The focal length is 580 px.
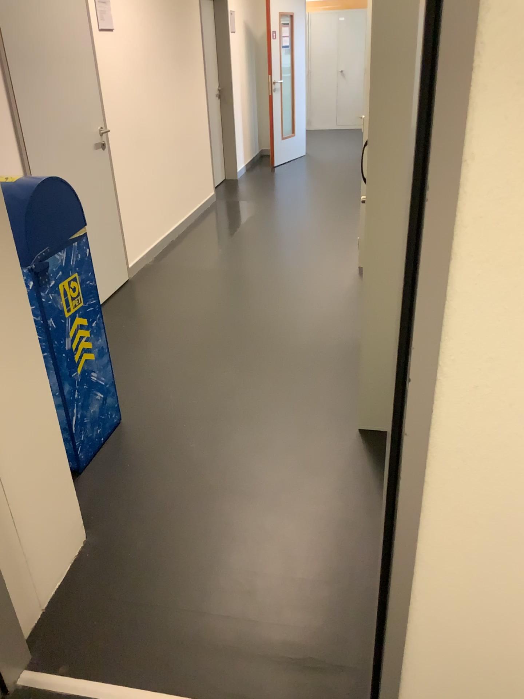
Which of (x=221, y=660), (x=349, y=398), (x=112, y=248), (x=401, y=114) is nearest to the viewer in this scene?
(x=221, y=660)

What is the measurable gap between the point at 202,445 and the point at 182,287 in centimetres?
179

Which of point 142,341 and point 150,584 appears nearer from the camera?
point 150,584

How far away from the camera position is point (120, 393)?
2.79 meters

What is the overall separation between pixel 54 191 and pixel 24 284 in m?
0.56

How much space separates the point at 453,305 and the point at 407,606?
570 mm

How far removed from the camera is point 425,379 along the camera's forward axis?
2.58 feet

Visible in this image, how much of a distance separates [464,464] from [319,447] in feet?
4.92

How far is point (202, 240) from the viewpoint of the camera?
4.90 meters

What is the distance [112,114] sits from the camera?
3906 mm

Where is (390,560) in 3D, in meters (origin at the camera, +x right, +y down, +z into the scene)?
(0.22, 0.37, 0.97)

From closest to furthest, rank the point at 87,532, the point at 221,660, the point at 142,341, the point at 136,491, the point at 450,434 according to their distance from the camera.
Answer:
the point at 450,434
the point at 221,660
the point at 87,532
the point at 136,491
the point at 142,341

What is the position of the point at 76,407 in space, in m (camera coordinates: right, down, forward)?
(-0.71, 0.25, 2.22)

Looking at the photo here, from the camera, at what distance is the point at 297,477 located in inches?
86.1

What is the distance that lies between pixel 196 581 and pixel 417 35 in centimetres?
155

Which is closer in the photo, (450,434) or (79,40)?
(450,434)

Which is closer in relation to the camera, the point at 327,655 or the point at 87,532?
the point at 327,655

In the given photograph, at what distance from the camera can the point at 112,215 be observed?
377cm

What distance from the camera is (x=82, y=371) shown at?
224cm

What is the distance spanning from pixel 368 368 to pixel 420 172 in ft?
5.85

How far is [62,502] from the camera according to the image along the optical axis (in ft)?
5.87

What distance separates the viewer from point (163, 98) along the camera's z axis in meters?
4.63

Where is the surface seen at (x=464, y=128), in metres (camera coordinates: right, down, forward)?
(0.23, -0.24, 0.65)
